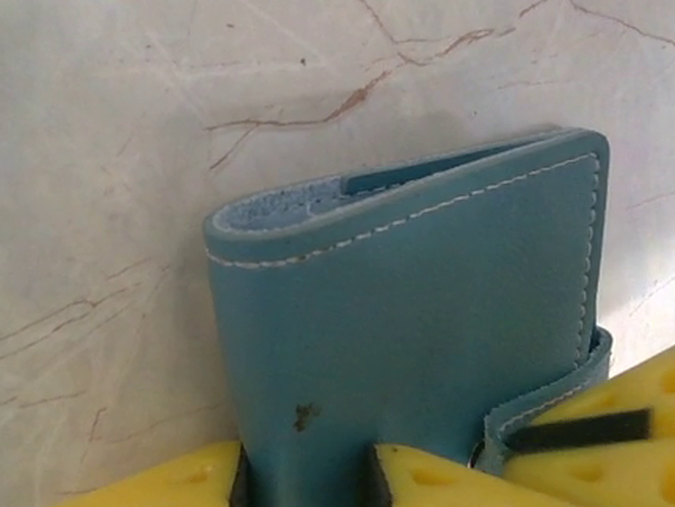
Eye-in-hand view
Input: Measured from the camera, is pixel 201,471 farther than pixel 619,386?
Output: no
Input: How far into the scene is pixel 349,71, counting from the camera? Reply in plain English.
Output: Pixel 349,71 sits about 8.8 centimetres away.
Input: From where the camera stands, is pixel 426,402 or pixel 90,146 closer? Reply in plain English.
Output: Pixel 90,146, it seems.
